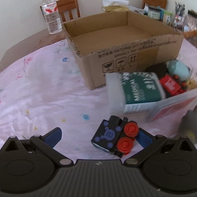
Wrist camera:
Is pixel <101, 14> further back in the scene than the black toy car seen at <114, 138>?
yep
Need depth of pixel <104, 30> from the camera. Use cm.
Estimated at 33.6 centimeters.
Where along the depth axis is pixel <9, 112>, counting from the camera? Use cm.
19.3 centimeters.
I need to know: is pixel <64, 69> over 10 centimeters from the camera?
yep
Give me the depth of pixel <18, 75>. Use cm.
Somewhere near 26.4 centimeters.
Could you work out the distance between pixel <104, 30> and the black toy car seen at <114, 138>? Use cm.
My estimate is 34.8 centimeters.
